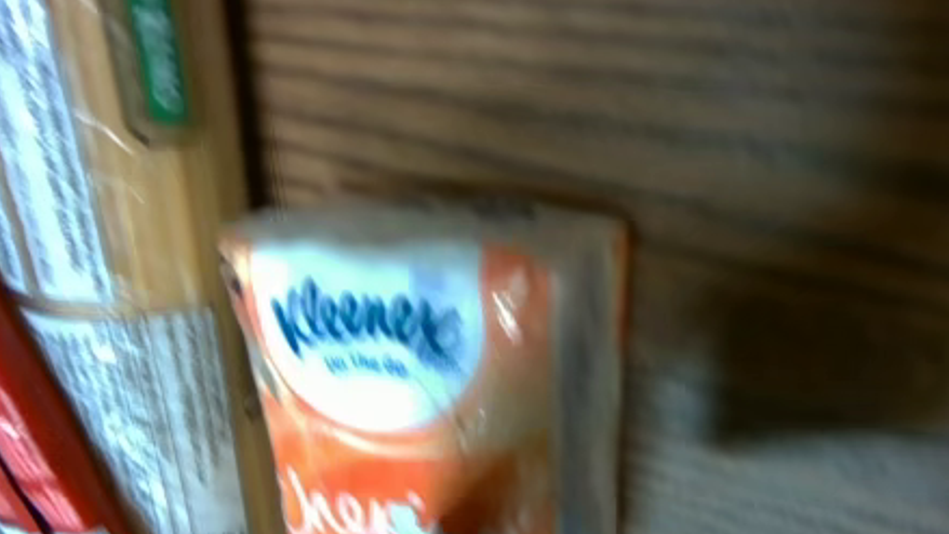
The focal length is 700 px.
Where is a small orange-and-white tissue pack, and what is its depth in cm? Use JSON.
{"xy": [429, 312], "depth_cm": 8.7}
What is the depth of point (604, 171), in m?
0.097
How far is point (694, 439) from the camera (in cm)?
10.9
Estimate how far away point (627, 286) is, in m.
0.102
